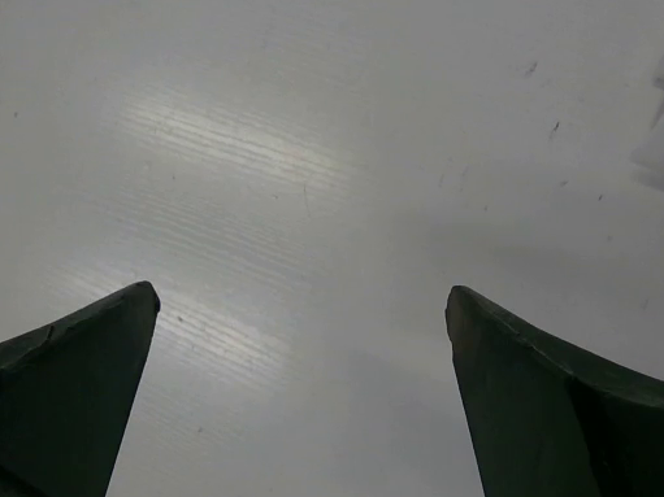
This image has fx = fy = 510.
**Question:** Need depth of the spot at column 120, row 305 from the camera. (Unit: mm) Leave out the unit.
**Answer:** 126

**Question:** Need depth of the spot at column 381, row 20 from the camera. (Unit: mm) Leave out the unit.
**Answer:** 295

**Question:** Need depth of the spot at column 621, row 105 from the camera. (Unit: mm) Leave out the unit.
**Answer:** 271

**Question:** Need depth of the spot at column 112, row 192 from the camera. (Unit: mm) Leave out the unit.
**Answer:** 324

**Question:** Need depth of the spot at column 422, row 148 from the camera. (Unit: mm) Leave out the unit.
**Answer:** 289

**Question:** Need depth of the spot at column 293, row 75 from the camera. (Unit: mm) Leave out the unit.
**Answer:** 304

